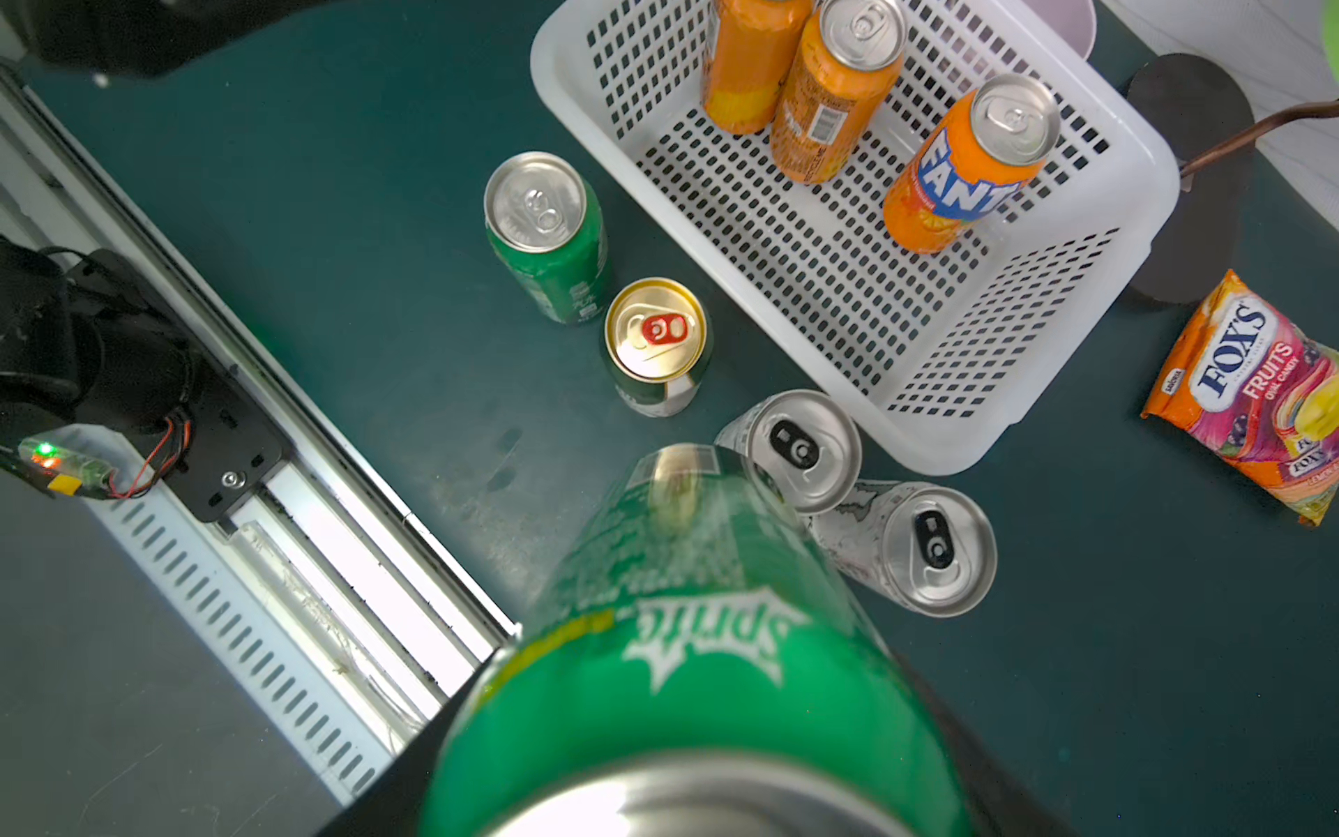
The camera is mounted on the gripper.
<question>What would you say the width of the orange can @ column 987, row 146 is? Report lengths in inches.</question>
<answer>Around 2.3 in</answer>
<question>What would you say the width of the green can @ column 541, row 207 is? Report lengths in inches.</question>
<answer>Around 2.4 in</answer>
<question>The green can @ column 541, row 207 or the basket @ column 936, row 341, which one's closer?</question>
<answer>The green can</answer>
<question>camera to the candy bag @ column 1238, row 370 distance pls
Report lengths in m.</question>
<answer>Around 0.369 m</answer>
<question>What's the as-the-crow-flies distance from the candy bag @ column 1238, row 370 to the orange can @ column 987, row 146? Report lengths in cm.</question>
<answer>Around 29.9 cm</answer>
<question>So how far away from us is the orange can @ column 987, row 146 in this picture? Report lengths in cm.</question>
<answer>Around 27.6 cm</answer>
